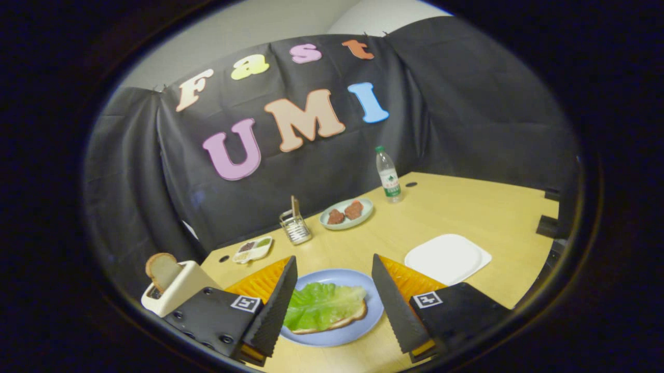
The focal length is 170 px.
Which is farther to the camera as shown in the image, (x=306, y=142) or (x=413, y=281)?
(x=306, y=142)

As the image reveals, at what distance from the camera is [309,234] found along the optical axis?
0.555 meters

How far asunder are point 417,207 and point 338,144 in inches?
22.35

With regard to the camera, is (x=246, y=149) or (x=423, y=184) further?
(x=246, y=149)

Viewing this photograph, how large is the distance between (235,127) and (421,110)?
1.136 meters

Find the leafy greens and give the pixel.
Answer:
(321, 305)

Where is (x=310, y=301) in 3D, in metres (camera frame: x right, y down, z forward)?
(-0.045, 0.216, 0.236)

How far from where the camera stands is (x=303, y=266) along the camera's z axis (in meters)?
0.405

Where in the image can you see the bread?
(335, 325)

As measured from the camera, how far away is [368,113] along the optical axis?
2.888 feet

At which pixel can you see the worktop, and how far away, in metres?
(467, 212), 0.369 metres

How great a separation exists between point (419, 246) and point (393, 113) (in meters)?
0.920

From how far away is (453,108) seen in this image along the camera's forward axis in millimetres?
732

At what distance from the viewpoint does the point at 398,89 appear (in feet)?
2.790

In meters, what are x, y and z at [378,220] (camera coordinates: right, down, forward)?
(0.134, 0.100, 0.521)

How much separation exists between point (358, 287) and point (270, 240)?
45.7cm

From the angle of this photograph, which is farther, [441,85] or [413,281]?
[441,85]

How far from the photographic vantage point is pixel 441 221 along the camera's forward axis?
1.270 ft

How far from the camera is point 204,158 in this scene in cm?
68.4

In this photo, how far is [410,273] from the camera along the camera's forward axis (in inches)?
3.90

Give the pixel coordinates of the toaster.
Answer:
[178,292]
